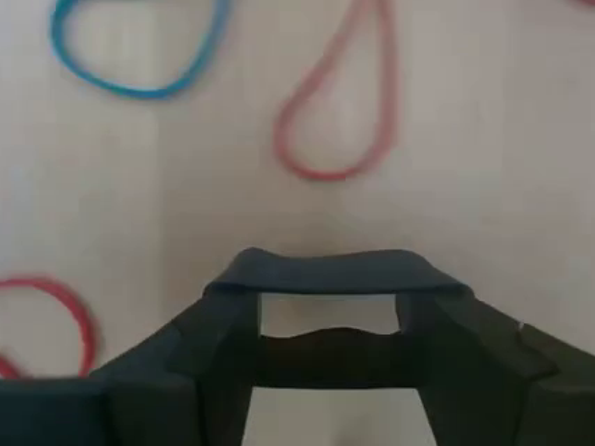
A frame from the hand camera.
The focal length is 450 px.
Question: Find the depth of point (140, 278). In centimeters, please.
Answer: I'd say 12.0 centimetres.

Question: Depth to point (220, 85), please. In centimeters, please.
Answer: 11.7 centimetres, roughly.

Question: Distance of point (99, 60) from the lens? In centimeters, please.
Answer: Point (99, 60) sits about 11.6 centimetres away.

Question: How far from the camera would you say point (174, 220) is? In centimeters, please.
Answer: Depth: 11.9 centimetres.

Question: How far from the camera would you say point (403, 45) is? In centimeters, please.
Answer: Point (403, 45) sits about 11.7 centimetres away.

